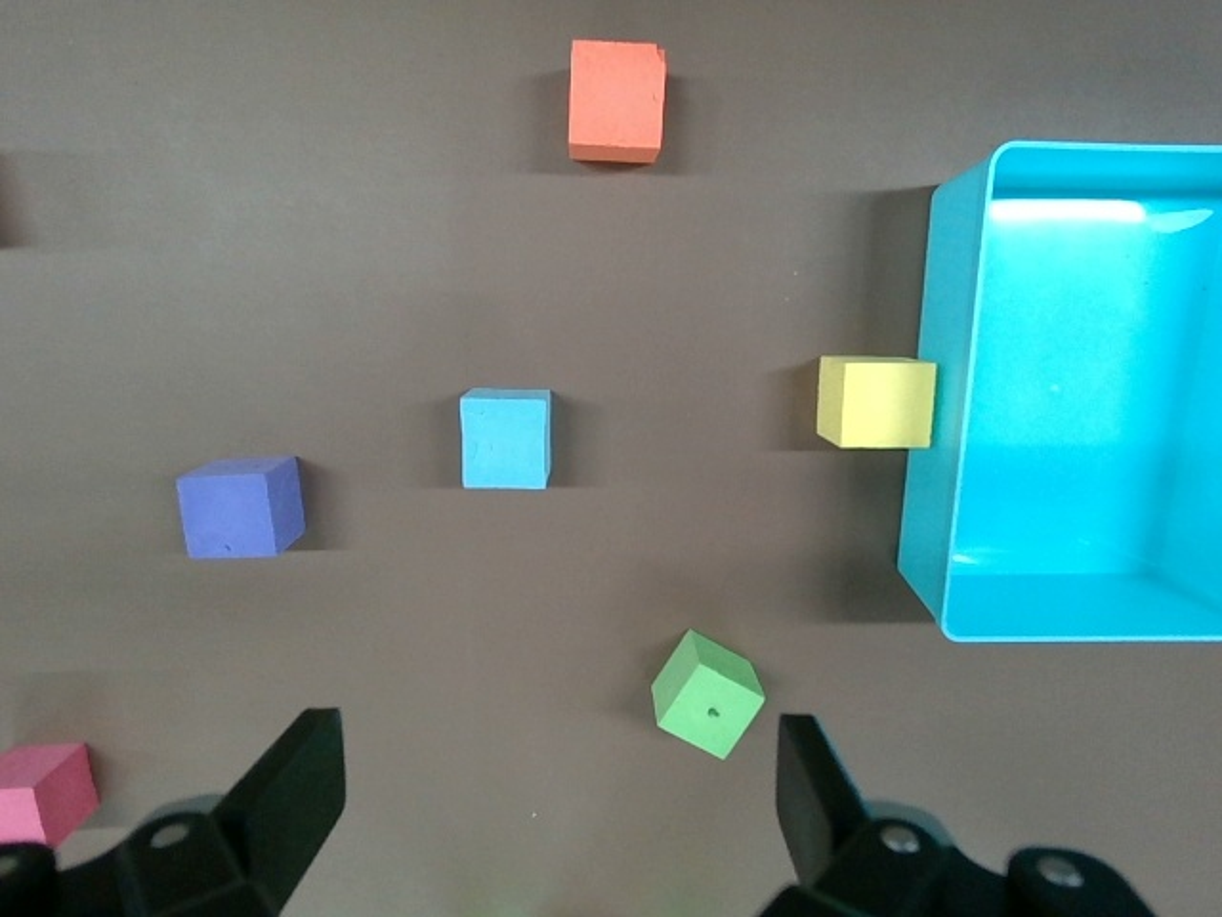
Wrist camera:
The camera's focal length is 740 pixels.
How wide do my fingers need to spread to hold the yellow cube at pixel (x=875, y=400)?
Approximately 8.0cm.
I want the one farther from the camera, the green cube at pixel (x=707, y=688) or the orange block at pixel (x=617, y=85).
The green cube.
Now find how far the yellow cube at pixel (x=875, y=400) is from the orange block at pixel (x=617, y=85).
Approximately 26.7cm.
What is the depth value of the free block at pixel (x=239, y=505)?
Approximately 51.2cm.
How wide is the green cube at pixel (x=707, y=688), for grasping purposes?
Approximately 7.8cm.
